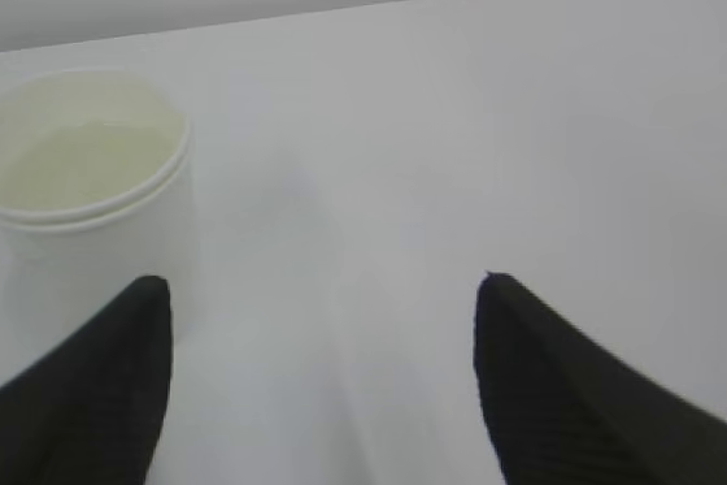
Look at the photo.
The forward distance from the fingertips along the tool axis to the cup is 0.056 m.
With respect to the fingers, the cup is located on the left.
